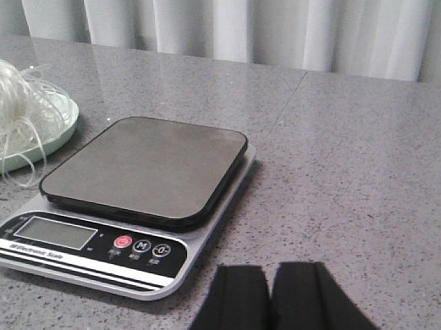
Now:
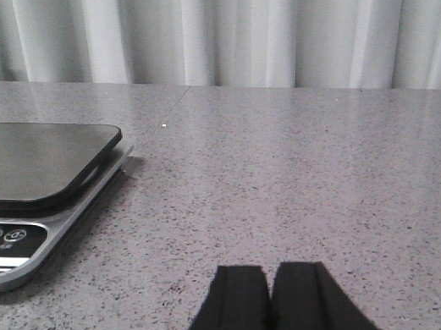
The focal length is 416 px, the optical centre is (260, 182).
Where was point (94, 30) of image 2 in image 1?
[221, 7]
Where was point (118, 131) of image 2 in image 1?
[245, 140]
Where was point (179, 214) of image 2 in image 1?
[296, 237]
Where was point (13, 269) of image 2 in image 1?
[161, 289]
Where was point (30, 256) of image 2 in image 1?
[174, 277]
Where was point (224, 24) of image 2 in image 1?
[351, 7]
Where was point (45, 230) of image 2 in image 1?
[185, 248]
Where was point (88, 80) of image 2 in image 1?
[210, 55]
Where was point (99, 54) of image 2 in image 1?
[223, 30]
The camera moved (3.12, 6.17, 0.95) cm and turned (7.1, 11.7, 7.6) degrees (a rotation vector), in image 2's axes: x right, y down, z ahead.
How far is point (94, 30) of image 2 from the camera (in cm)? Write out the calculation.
Same point in image 1: (221, 7)
Lens distortion: small
Without the rotation = (221, 7) rotated by (-7.1, -11.7, -7.6) degrees = (116, 71)
Shift in y = 71 − 30 = 41 px
Pixels from centre = 71 − 182 = -111 px
Depth = (focal length × move down − pixels from centre × move ahead) ÷ shift = (416 × 6.17 − (-111) × 0.95) ÷ 41 = (2566.72 − (-105.45)) ÷ 41 = 2672.17 ÷ 41 = 65.2 cm
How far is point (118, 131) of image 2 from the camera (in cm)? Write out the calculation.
Same point in image 1: (245, 140)
Lens distortion: small
Without the rotation = (245, 140) rotated by (-7.1, -11.7, -7.6) degrees = (156, 199)
Shift in y = 199 − 131 = 68 px
Pixels from centre = 199 − 182 = 17 px
Depth = (focal length × move down − pixels from centre × move ahead) ÷ shift = (416 × 6.17 − 17 × 0.95) ÷ 68 = (2566.72 − 16.15) ÷ 68 = 2550.57 ÷ 68 = 37.5 cm
